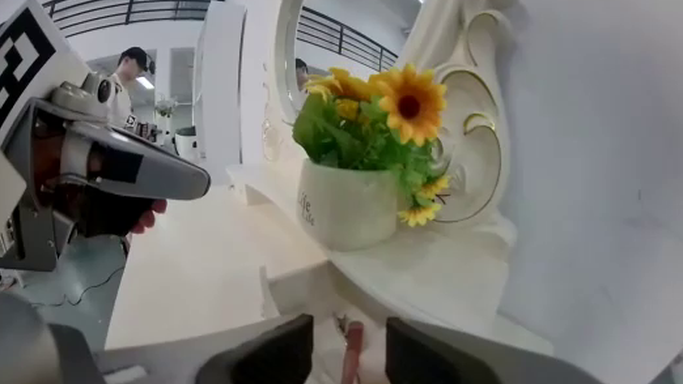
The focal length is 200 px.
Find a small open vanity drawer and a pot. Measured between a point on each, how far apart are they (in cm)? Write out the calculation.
Small open vanity drawer: at (288, 284), depth ≈ 18.7 cm
Pot: at (350, 207), depth ≈ 17.4 cm
Difference in the image plane ≈ 9.7 cm
Depth difference = 18.7 - 17.4 = 1.3 cm
Total distance = √(difference in the image plane² + depth difference²) = √(9.7² + 1.3²) = 9.8 cm
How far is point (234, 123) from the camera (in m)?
1.182
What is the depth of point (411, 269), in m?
0.170
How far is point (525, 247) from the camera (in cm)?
18.4
